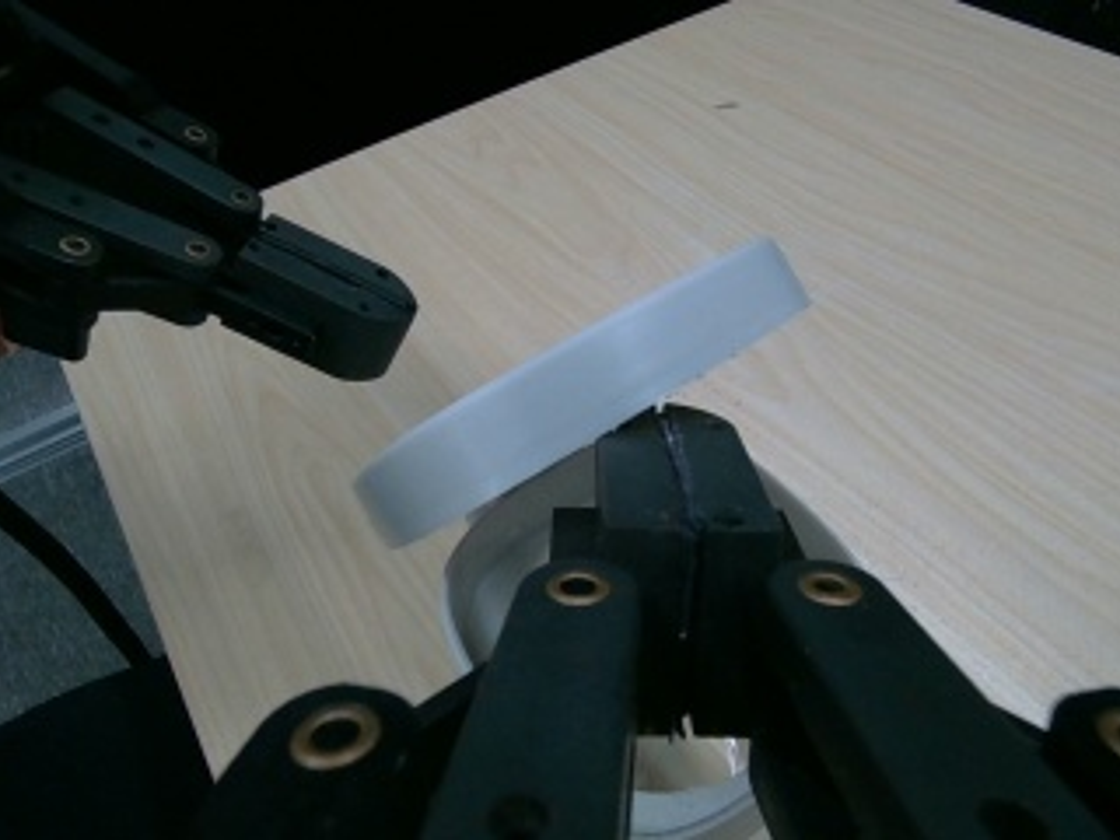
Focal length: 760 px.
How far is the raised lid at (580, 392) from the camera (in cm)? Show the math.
Actual size ~ 1.2 cm
Edges: (554, 347), (603, 432)
Size in pixels = sqrt((603 - 554)**2 + (432 - 347)**2) = 98 px
Depth = focal length * actual size / size in pixels = 760 * 1.2 / 98 = 9.3 cm
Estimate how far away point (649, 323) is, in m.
0.10
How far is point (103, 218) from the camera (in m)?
0.15
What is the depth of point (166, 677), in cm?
33.2
